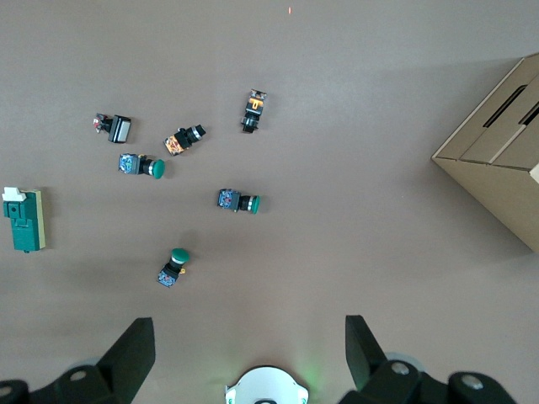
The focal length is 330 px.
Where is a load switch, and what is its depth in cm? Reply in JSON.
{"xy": [24, 220], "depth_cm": 62.2}
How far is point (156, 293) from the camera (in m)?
0.697
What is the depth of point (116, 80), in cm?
60.8
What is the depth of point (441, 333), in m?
0.717
